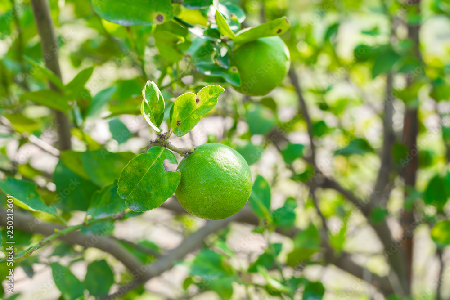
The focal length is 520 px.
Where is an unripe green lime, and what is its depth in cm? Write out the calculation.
Pixel: (213, 182)
Edges: (197, 216), (231, 148)
Apparent size = sqrt((231 - 197)^2 + (216 - 148)^2) = 76 px
Physical size ≈ 4.7 cm
Depth = focal length * physical size / apparent size = 520 * 4.7 / 76 = 32.2 cm
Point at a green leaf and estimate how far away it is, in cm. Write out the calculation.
Pixel: (148, 180)
Edges: (128, 206), (170, 152)
Apparent size = sqrt((170 - 128)^2 + (206 - 152)^2) = 68 px
Physical size ≈ 4.1 cm
Depth = focal length * physical size / apparent size = 520 * 4.1 / 68 = 31.4 cm
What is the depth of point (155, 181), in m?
0.31
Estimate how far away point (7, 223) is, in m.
0.43
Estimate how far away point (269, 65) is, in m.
0.36
